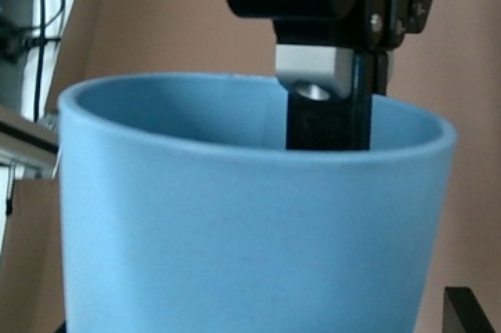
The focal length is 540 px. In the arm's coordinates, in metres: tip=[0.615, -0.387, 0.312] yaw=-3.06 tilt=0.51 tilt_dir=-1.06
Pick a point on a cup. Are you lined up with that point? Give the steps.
Cup: at (249, 256)
Where the gripper would land: (287, 296)
Gap right in the image ≈ 0.015 m (measured parallel to the ground, though from here the point appears left of the landing spot)
Gap up in the image ≈ 0.007 m
Image right, in the arm's axes = (cos(yaw), sin(yaw)) = (cos(-3.06), sin(-3.06)) = (-0.997, -0.082)
Image up, in the arm's axes = (-sin(yaw), cos(yaw)) = (0.082, -0.997)
Move = gap right × image right + gap up × image up = 0.015 × (-0.997, -0.082) + 0.007 × (0.082, -0.997) = (-0.014, -0.008) m
New position = tip + move = (0.615, -0.387) + (-0.014, -0.008) = (0.601, -0.395) m
Distance to move = √((-0.014)² + (-0.008)²) = 0.016 m
Lined up (within 0.02 m)? 0.016 < 0.02, so yes
